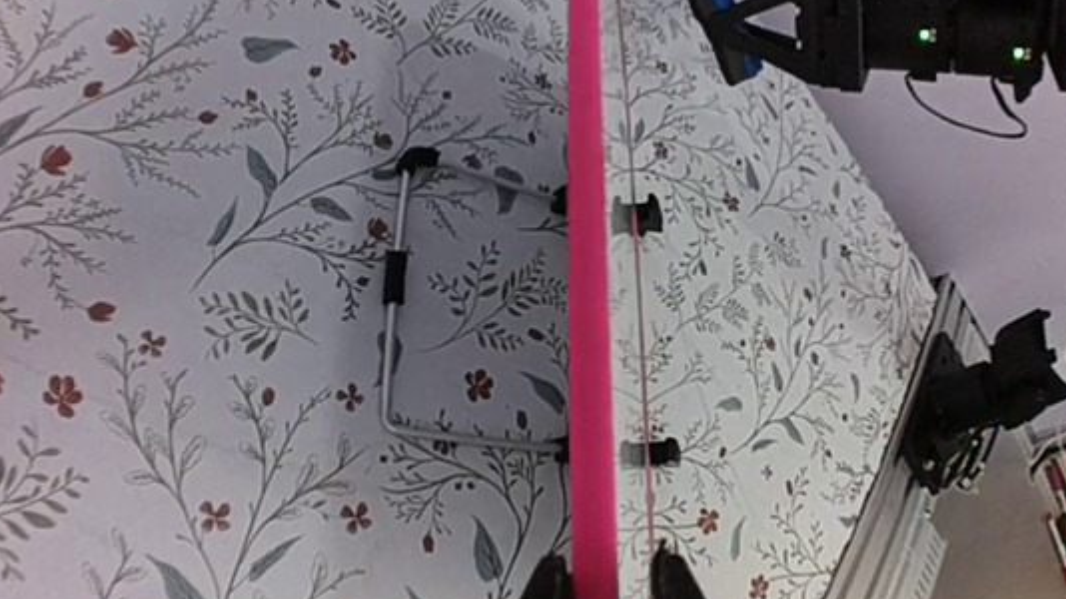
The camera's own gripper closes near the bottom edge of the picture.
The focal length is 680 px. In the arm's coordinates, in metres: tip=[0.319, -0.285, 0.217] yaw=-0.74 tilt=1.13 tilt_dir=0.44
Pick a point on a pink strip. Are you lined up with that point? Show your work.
Pink strip: at (591, 448)
Where the gripper would land, going straight down: (292, 570)
Offset right in the image ≈ -0.010 m (measured parallel to the ground, though from here the point appears right of the landing spot)
Offset up in the image ≈ 0.018 m
Image right, in the arm's axes = (cos(yaw), sin(yaw)) = (cos(-0.74), sin(-0.74)) = (0.738, -0.674)
Image up, in the arm's axes = (-sin(yaw), cos(yaw)) = (0.674, 0.738)
Move = offset right · image right + offset up · image up = -0.010 · (0.738, -0.674) + 0.018 · (0.674, 0.738) = (0.005, 0.020) m
New position = tip + move = (0.319, -0.285) + (0.005, 0.020) = (0.324, -0.265) m
Length of the move = √(0.005² + 0.020²) = 0.021 m
Lined up (within 0.02 m)? 0.021 ≥ 0.02, so no
